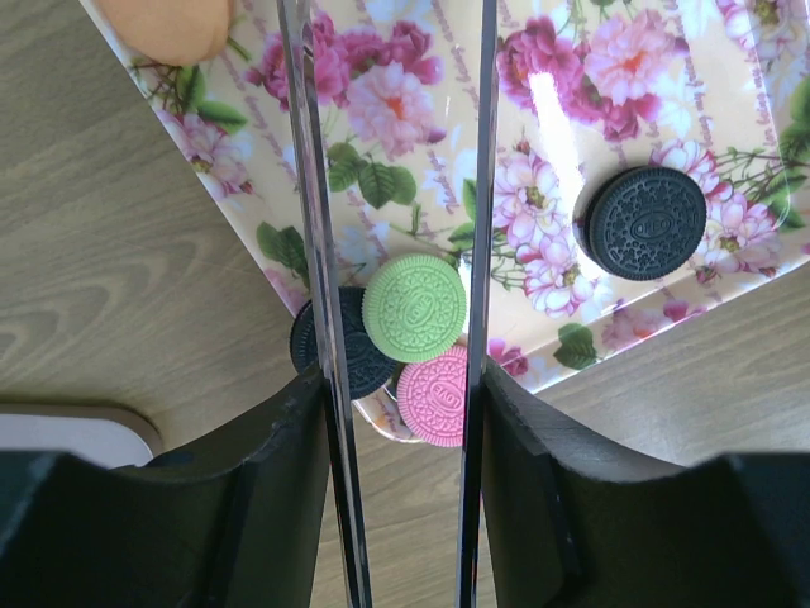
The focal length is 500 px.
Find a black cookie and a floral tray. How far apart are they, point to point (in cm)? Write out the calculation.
Black cookie: pixel (646, 218), depth ≈ 19.1 cm
Floral tray: pixel (692, 88), depth ≈ 18.7 cm
Gap in the image plane ≈ 5.2 cm
Depth gap = 19.1 - 18.7 = 0.4 cm
Distance = sqrt(gap in the image plane^2 + depth gap^2) = sqrt(5.2^2 + 0.4^2) = 5.2 cm
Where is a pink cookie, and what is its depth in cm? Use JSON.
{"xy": [432, 386], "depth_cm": 21.5}
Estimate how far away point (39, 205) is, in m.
0.197
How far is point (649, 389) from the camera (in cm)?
24.0
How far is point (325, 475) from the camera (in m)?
0.130
